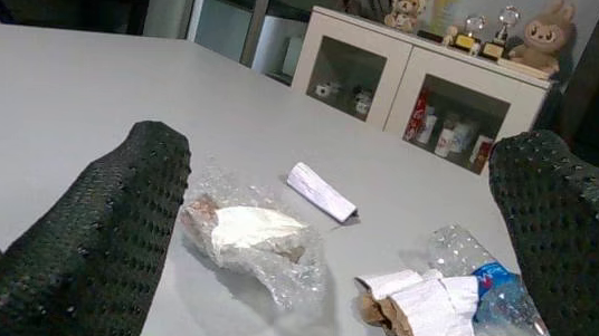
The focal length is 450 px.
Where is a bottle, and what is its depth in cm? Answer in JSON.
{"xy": [457, 253], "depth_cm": 43.5}
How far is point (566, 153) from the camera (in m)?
0.083
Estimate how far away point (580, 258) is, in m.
0.071
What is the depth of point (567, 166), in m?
0.079
